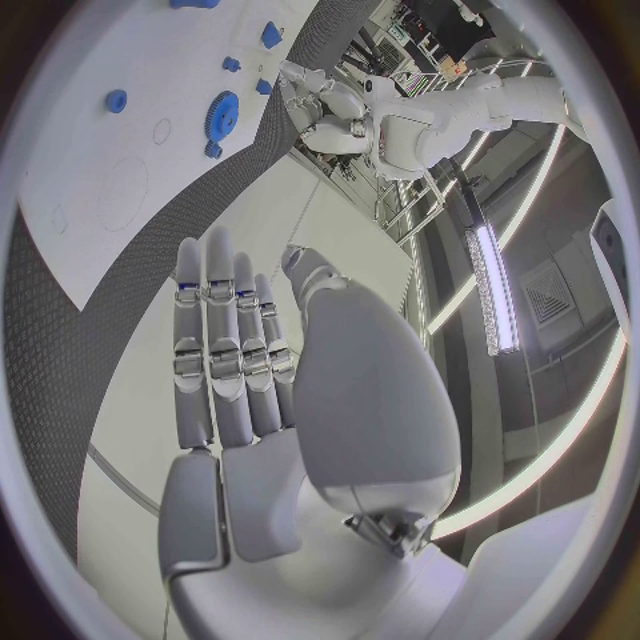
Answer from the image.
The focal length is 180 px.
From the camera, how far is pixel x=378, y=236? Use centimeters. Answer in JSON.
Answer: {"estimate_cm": 140.2}
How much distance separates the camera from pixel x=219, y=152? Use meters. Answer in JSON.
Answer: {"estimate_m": 0.207}
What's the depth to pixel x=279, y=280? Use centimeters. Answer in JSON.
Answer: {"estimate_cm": 128.2}
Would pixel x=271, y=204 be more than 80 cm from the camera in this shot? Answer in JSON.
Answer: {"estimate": true}
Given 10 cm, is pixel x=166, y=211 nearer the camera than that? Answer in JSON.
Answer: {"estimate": false}
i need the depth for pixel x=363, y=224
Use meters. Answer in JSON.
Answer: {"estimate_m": 1.358}
